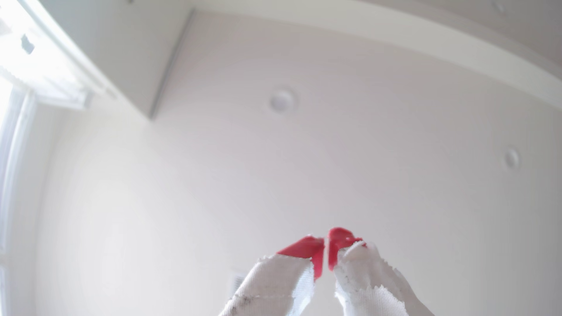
Input: Locate the white ceiling with one point.
Output: (x=273, y=166)
Input: What depth would a depth sensor at the camera report for point (x=62, y=212)?
Output: I'd estimate 638 millimeters.
Input: Point (x=240, y=270) from point (x=527, y=214), distance?
Output: Close to 634 millimeters.
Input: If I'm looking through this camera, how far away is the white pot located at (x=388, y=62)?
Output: I can't answer that: there isn't a white pot in the photo.
